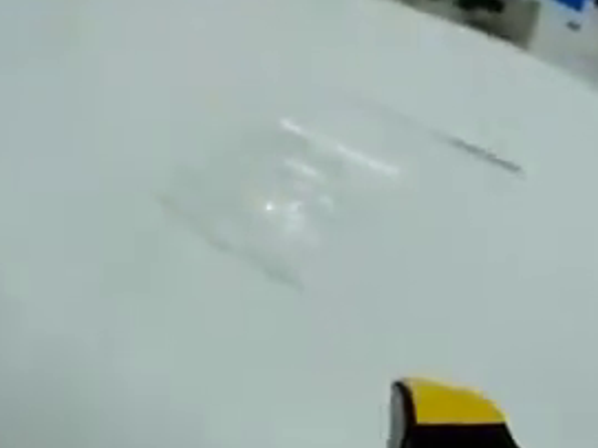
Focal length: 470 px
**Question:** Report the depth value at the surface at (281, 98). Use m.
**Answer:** about 0.573 m

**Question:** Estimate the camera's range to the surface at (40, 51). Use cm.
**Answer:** about 55.5 cm

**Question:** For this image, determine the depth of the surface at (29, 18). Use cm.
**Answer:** about 64.0 cm

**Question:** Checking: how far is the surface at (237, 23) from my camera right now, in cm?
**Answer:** about 74.9 cm

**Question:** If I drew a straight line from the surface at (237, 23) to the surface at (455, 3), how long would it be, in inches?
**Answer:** about 143.4 in

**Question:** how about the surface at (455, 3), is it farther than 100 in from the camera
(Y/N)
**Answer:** Y

